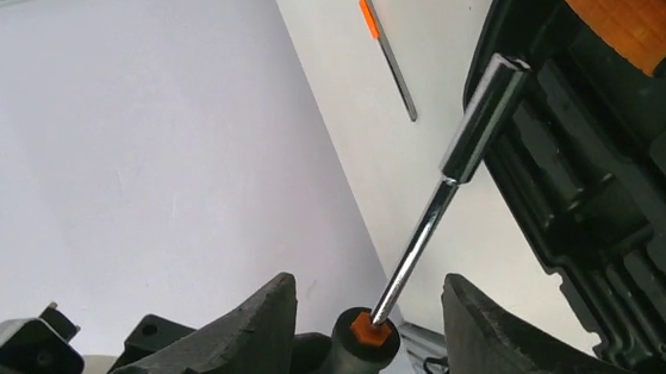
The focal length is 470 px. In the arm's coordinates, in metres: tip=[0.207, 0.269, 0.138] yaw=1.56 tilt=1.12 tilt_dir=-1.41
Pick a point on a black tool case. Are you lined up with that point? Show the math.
Black tool case: pixel (658, 236)
Where the gripper would land if it went straight down: (629, 161)
Gap right in the image ≈ 0.026 m
Gap up in the image ≈ -0.016 m
Image right, in the arm's axes = (cos(yaw), sin(yaw)) = (cos(1.56), sin(1.56)) = (0.011, 1.000)
Image up, in the arm's axes = (-sin(yaw), cos(yaw)) = (-1.000, 0.011)
Move = gap right · image right + gap up · image up = 0.026 · (0.011, 1.000) + (-0.016) · (-1.000, 0.011) = (0.016, 0.026) m
Goal = tip + move = (0.207, 0.269) + (0.016, 0.026) = (0.223, 0.295) m
Distance to move = √(0.016² + 0.026²) = 0.031 m
Lined up (within 0.02 m)? 0.031 ≥ 0.02, so no
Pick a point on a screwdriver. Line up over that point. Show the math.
Screwdriver: pixel (363, 337)
Where the gripper would land if it went straight down: (629, 161)
Gap right in the image ≈ 0.009 m, ignoring height (the point only appears left of the landing spot because of the viewpoint)
Gap up in the image ≈ -0.025 m
Image right, in the arm's axes = (cos(yaw), sin(yaw)) = (cos(1.56), sin(1.56)) = (0.011, 1.000)
Image up, in the arm's axes = (-sin(yaw), cos(yaw)) = (-1.000, 0.011)
Move = gap right · image right + gap up · image up = 0.009 · (0.011, 1.000) + (-0.025) · (-1.000, 0.011) = (0.025, 0.009) m
Goal = tip + move = (0.207, 0.269) + (0.025, 0.009) = (0.232, 0.278) m
Distance to move = √(0.025² + 0.009²) = 0.027 m
Lined up before the move (within 0.02 m)? 0.027 ≥ 0.02, so no
